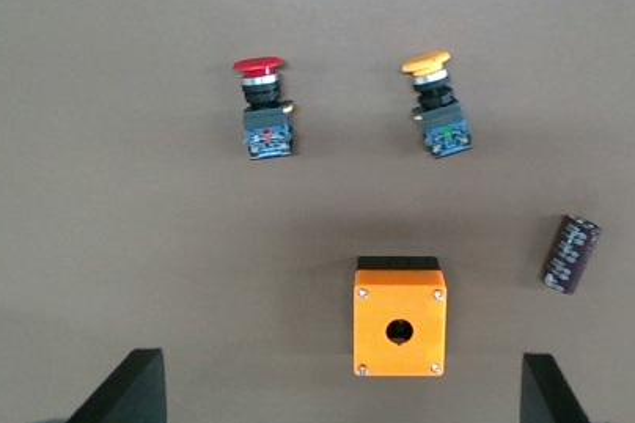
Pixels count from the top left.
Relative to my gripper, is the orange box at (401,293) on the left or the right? right
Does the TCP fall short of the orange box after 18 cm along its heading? yes
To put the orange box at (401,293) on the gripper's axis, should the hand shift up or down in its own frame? down
